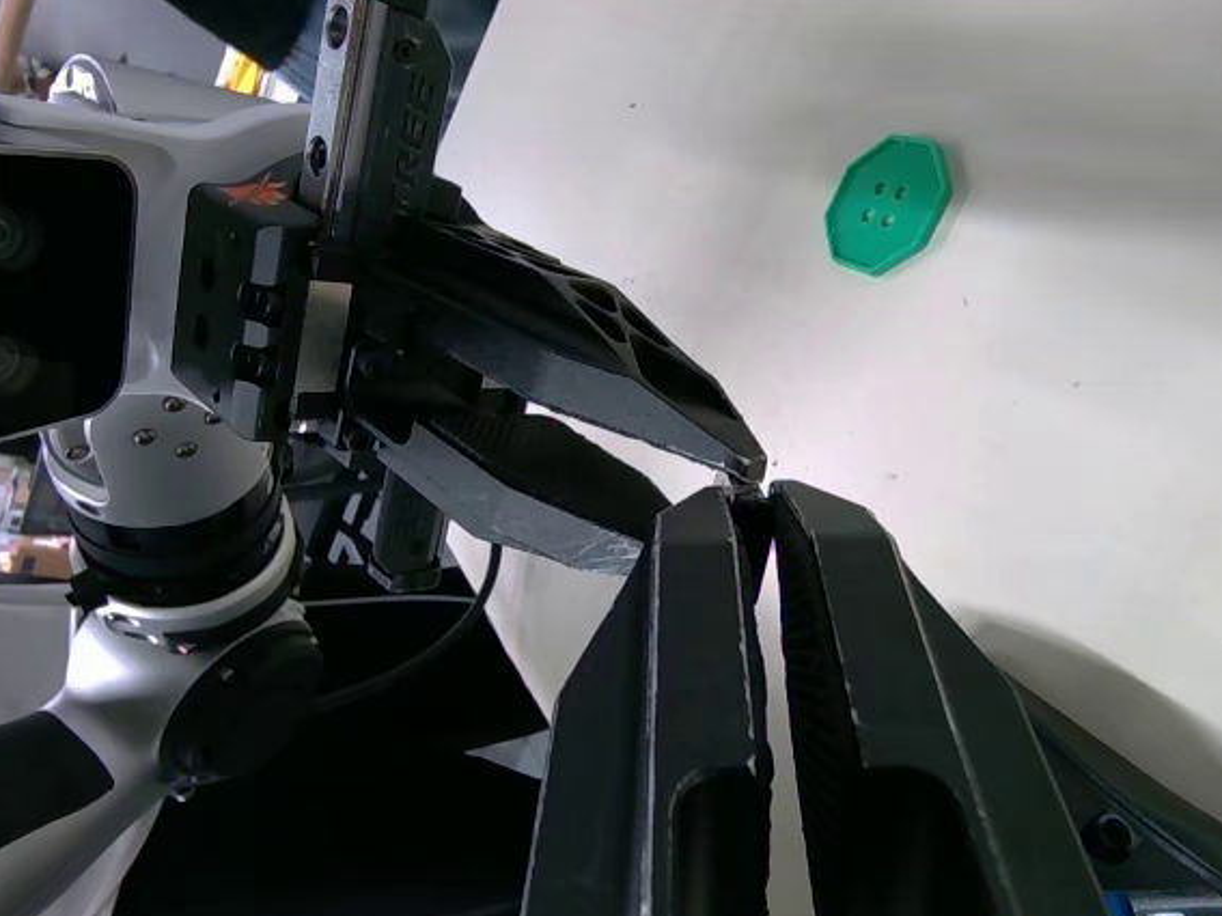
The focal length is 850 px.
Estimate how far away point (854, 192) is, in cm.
28.1
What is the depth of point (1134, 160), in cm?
21.7
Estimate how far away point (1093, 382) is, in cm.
21.2
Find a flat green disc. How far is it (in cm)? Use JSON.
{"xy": [889, 203], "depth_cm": 26.9}
